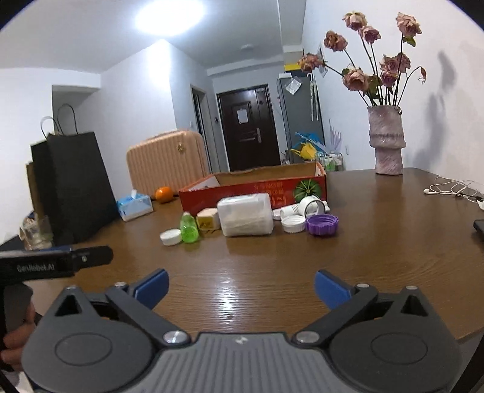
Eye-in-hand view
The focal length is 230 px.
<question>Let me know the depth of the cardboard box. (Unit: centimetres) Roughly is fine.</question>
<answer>44</answer>
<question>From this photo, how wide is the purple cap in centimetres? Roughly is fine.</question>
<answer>5</answer>
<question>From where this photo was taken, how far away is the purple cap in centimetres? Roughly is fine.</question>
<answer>32</answer>
